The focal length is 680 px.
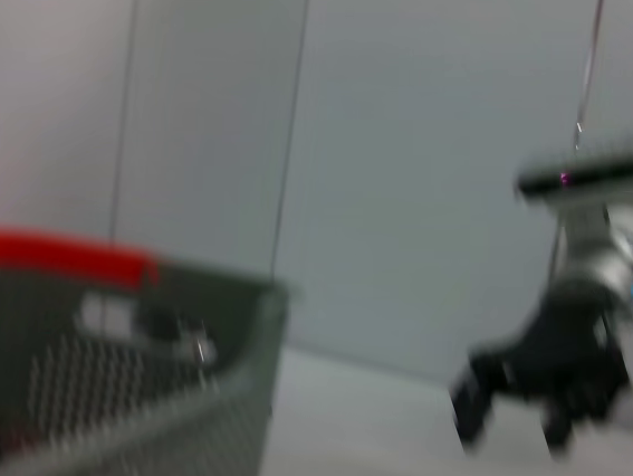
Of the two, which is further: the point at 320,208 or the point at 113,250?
the point at 320,208

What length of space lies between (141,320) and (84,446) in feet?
1.263

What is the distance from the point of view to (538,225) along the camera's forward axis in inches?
34.27

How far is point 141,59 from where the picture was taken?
0.656 meters

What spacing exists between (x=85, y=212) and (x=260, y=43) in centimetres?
37.4

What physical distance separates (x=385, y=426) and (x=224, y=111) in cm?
40.7

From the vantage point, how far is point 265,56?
0.892 m

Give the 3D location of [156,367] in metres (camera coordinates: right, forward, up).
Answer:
(-0.106, 0.451, -0.086)

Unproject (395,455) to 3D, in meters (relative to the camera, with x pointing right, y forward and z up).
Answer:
(0.075, 0.643, -0.206)

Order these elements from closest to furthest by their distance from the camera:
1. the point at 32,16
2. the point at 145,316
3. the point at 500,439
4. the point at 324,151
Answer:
the point at 32,16
the point at 145,316
the point at 500,439
the point at 324,151

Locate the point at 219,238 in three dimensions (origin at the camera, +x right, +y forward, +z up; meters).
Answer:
(-0.121, 0.848, -0.001)

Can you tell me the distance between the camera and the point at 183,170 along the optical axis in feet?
2.464

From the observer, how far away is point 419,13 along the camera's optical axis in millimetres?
925

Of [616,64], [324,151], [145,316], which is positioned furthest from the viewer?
[324,151]

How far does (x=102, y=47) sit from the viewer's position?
0.603 m

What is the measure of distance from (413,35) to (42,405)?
0.676 metres

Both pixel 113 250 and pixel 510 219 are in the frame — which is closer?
pixel 113 250

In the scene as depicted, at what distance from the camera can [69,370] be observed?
475 millimetres

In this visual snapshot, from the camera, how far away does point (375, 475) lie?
0.593 meters

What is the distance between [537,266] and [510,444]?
255 millimetres

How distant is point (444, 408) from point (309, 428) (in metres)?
0.194

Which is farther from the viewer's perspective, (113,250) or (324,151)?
(324,151)

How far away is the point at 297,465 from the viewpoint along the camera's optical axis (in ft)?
1.953
